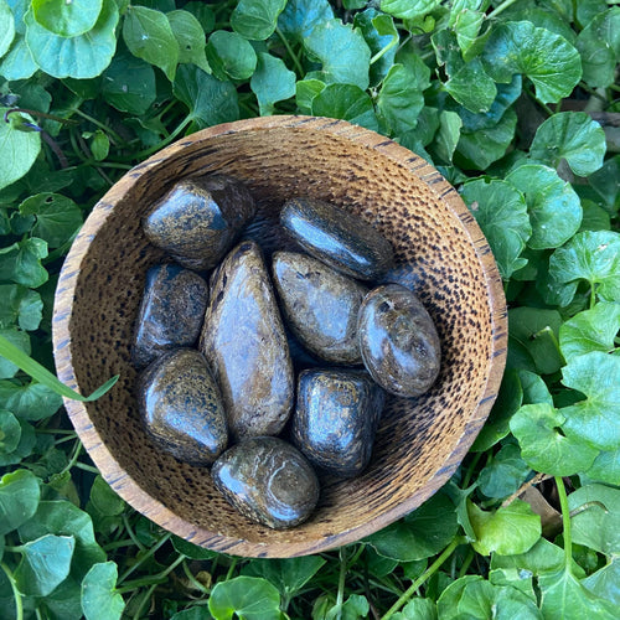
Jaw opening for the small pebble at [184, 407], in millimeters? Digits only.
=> 21
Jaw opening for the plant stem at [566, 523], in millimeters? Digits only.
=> 2
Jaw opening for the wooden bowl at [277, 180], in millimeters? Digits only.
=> 120
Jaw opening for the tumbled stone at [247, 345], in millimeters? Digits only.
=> 23
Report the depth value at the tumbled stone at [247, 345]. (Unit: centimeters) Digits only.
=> 28.8
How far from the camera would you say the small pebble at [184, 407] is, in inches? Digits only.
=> 11.0
